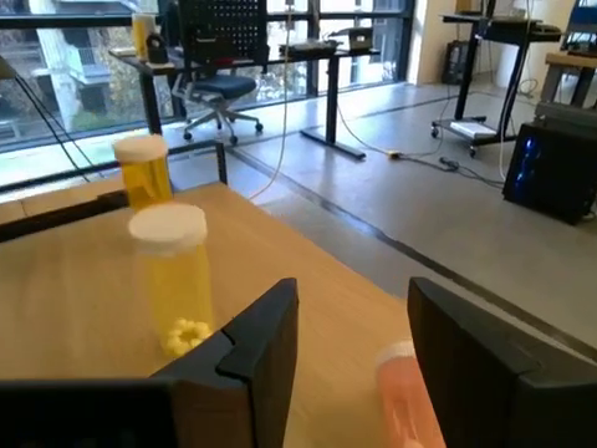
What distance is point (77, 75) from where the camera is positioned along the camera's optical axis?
3.256 m

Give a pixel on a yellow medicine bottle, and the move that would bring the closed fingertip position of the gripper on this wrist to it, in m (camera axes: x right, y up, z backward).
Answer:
(171, 280), offset (-0.063, -0.002, -0.042)

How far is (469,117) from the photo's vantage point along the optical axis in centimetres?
362.0

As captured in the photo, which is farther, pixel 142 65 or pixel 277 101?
pixel 277 101

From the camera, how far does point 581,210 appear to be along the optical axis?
2.153 metres

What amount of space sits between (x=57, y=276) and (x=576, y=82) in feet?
10.678

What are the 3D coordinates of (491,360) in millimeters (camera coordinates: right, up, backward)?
(31, -22, -64)

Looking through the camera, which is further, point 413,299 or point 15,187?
point 15,187

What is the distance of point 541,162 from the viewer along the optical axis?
2255 mm

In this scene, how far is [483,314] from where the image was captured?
0.080 meters

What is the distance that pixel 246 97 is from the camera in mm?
3726

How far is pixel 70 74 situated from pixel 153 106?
136.9 centimetres

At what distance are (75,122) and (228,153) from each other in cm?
130.2

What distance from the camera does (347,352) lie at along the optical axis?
6.88 inches

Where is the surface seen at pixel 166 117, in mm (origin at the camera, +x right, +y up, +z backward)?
(-1133, 916, -3542)

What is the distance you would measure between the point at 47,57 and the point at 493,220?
10.976 ft

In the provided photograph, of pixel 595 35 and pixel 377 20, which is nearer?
pixel 595 35

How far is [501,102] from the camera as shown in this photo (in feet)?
13.121
